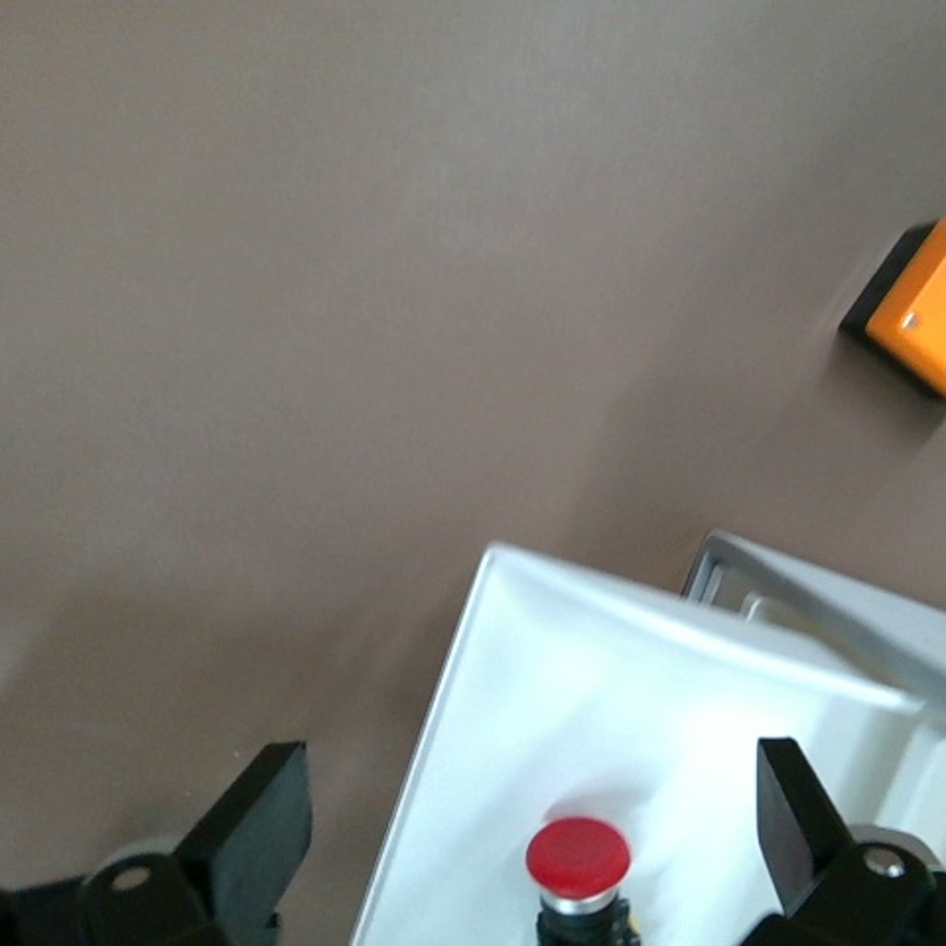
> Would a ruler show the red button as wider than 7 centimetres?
no
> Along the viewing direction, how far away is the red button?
It's roughly 26.8 centimetres from the lens.
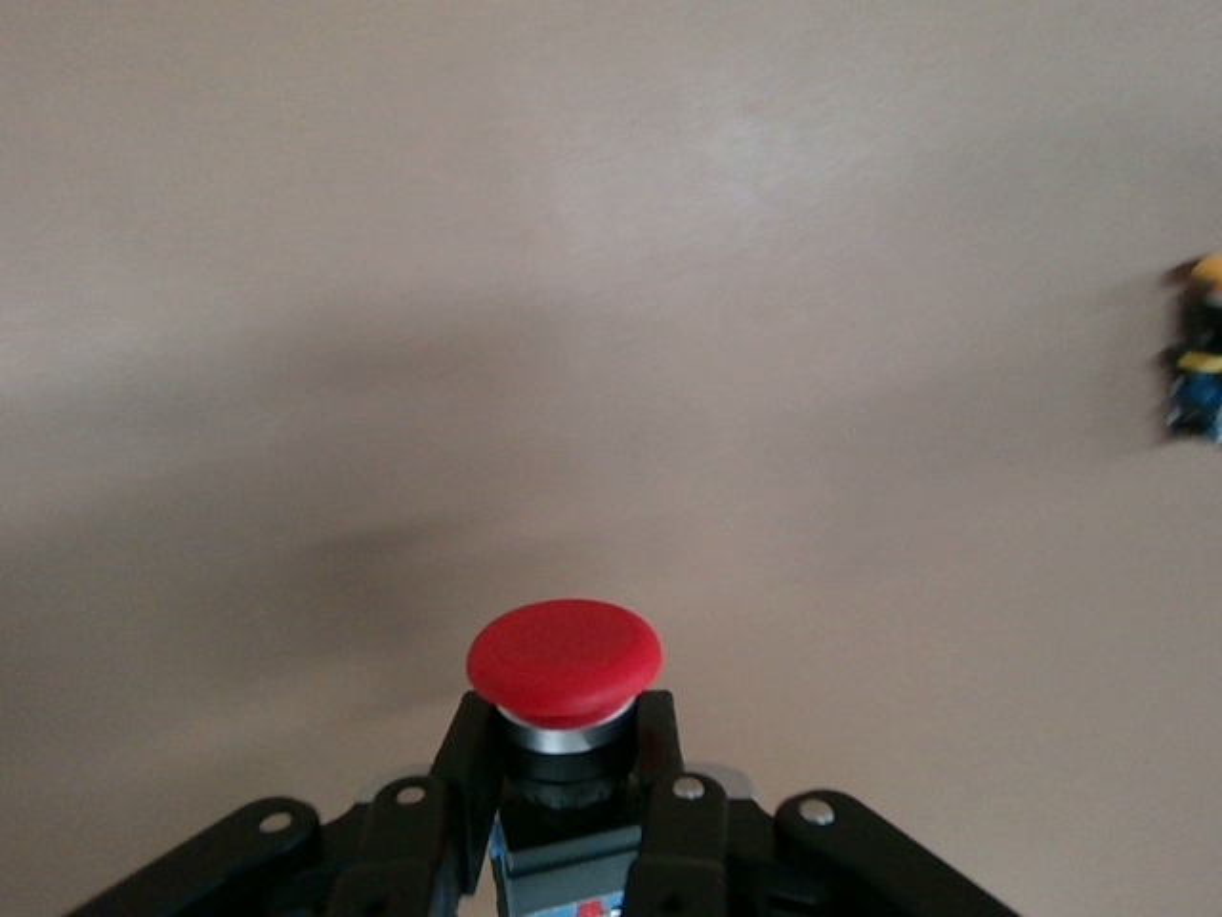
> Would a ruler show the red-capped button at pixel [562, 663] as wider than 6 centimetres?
no
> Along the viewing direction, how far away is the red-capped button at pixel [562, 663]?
It's roughly 14.1 centimetres from the lens.
